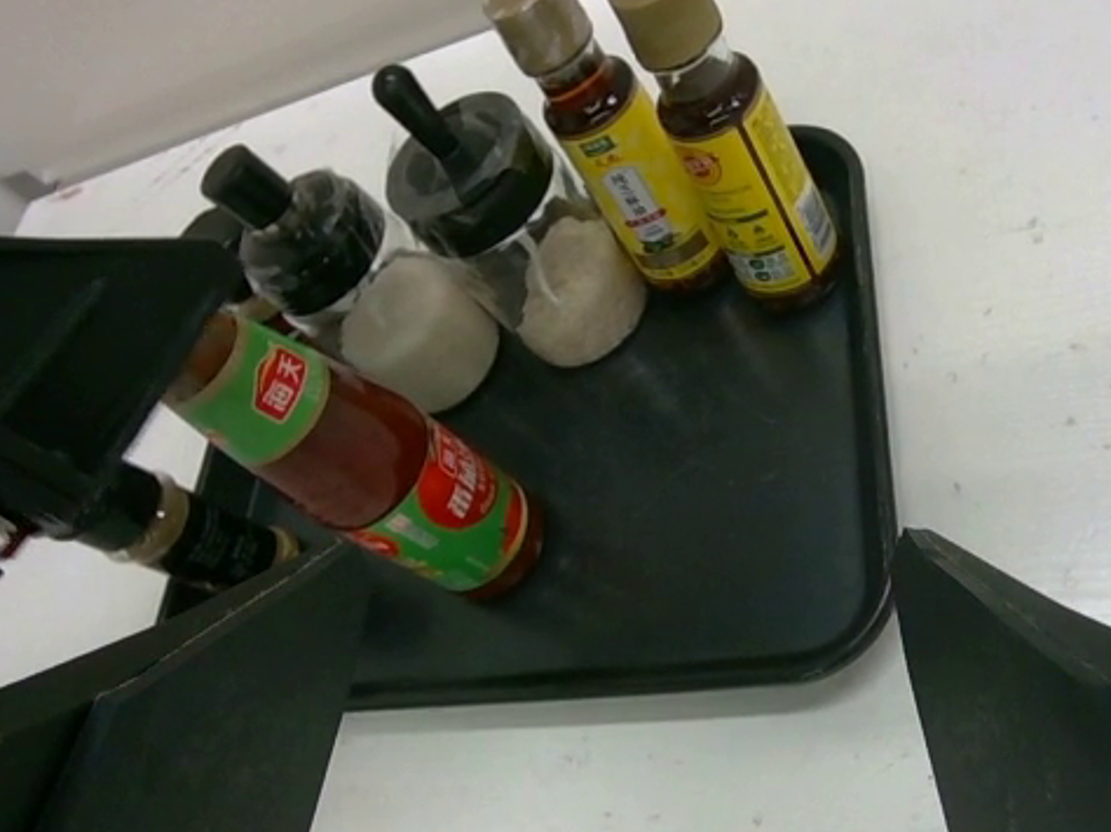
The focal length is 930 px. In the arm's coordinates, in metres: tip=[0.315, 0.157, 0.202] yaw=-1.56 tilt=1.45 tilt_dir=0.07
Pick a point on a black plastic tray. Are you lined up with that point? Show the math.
Black plastic tray: pixel (709, 469)
Where the gripper would land, going straight down: (893, 773)
Gap right in the picture ≈ -0.054 m
Gap up in the picture ≈ 0.120 m
Picture right, in the arm's axes = (cos(yaw), sin(yaw)) = (cos(-1.56), sin(-1.56)) = (0.011, -1.000)
Picture up, in the arm's axes = (-sin(yaw), cos(yaw)) = (1.000, 0.011)
Move = gap right × picture right + gap up × picture up = -0.054 × (0.011, -1.000) + 0.120 × (1.000, 0.011) = (0.119, 0.055) m
Target = tip + move = (0.315, 0.157) + (0.119, 0.055) = (0.434, 0.212) m
Distance to move = √(0.119² + 0.055²) = 0.131 m
Lined up (within 0.02 m)? 0.131 ≥ 0.02, so no
